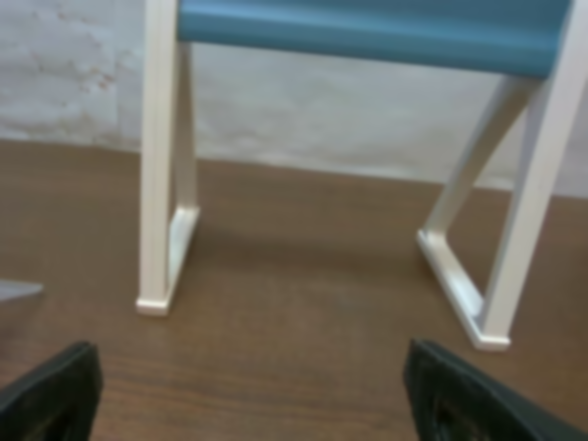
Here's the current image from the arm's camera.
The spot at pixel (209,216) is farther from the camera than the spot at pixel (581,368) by 12.4 cm.
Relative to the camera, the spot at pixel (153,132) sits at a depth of 28.4 cm.
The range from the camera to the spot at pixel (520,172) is 31.9 cm.
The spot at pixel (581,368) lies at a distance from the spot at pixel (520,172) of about 17.8 cm.
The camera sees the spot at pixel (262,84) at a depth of 57.5 cm.
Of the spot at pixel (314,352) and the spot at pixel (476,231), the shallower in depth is the spot at pixel (314,352).
